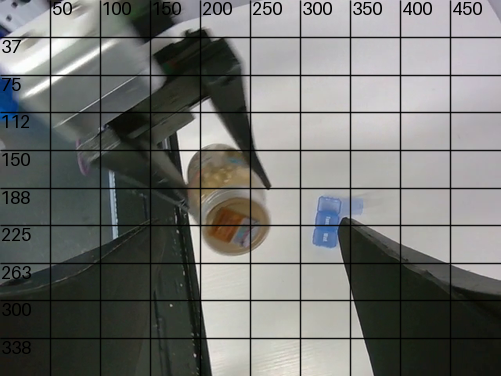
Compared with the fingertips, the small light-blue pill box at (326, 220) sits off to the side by 126 mm right.
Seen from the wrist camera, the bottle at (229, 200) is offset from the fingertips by 13 mm left.
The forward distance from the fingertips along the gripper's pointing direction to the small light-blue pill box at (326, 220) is 210 mm.
